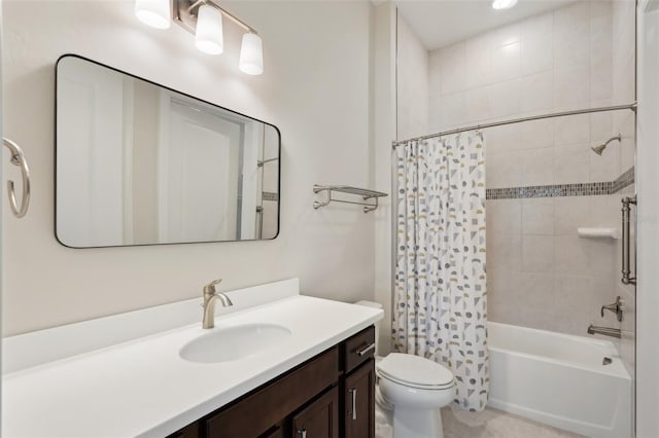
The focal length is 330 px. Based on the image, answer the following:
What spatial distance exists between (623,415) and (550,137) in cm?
191

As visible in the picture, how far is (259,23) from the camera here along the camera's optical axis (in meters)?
1.65

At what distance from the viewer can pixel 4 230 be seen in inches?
36.9

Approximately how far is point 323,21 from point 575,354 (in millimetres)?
2907

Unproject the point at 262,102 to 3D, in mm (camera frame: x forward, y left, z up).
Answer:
(1665, 336, 582)

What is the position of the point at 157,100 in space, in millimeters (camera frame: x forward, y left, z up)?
(1254, 647, 446)

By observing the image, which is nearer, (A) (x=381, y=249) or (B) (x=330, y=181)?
(B) (x=330, y=181)

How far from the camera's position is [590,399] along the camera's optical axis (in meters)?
1.92

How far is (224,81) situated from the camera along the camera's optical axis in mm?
1484

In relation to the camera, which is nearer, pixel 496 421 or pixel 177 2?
pixel 177 2

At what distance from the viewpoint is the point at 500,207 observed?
2.84 metres

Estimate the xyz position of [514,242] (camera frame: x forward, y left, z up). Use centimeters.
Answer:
(277, -153, -19)

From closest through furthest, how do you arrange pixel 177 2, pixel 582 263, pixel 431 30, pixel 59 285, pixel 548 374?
pixel 59 285
pixel 177 2
pixel 548 374
pixel 582 263
pixel 431 30

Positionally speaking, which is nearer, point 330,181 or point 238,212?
point 238,212

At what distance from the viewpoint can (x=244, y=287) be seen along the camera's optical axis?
1562mm

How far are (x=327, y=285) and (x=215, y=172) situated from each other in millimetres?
1017

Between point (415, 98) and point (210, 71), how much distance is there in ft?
6.77

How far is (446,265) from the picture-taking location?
2246 millimetres

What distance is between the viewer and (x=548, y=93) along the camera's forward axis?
2.70 metres

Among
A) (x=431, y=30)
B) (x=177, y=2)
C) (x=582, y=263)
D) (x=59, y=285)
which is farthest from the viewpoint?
(x=431, y=30)

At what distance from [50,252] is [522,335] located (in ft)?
9.92

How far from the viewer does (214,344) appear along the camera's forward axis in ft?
4.13

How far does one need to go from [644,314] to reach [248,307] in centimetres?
177
